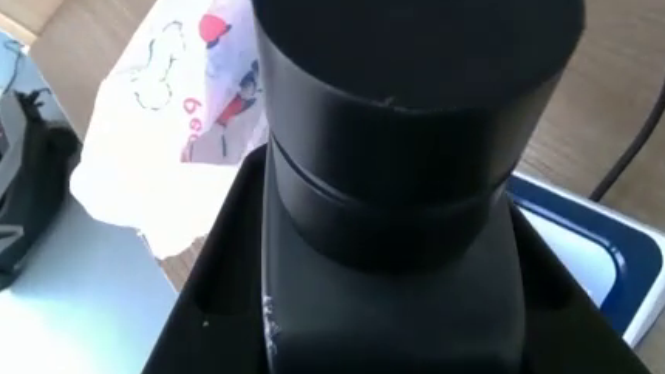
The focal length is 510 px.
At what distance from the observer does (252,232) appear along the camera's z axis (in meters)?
0.094

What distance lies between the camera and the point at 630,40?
29.4 centimetres

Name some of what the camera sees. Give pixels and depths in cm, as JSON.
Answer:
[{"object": "black cap", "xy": [416, 48], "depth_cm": 4.8}]

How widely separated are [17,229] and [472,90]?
1.868 m

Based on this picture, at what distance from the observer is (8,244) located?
160.7 centimetres

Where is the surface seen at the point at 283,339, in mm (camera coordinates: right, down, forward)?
(-7, 20, 67)

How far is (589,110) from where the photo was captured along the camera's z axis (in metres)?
0.290

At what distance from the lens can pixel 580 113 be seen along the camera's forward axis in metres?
0.292

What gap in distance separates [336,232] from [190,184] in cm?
24.0

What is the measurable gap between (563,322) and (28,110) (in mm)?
2034

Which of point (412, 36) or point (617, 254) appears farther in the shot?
point (617, 254)

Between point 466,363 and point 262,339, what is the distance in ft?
0.097

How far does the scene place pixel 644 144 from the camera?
0.270m

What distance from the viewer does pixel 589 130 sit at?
286 millimetres

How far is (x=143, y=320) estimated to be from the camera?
1337 mm

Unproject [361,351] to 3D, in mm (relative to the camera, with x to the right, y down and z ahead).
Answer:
(4, 22, 67)

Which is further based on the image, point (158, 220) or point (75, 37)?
point (75, 37)

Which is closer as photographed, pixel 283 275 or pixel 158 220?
pixel 283 275
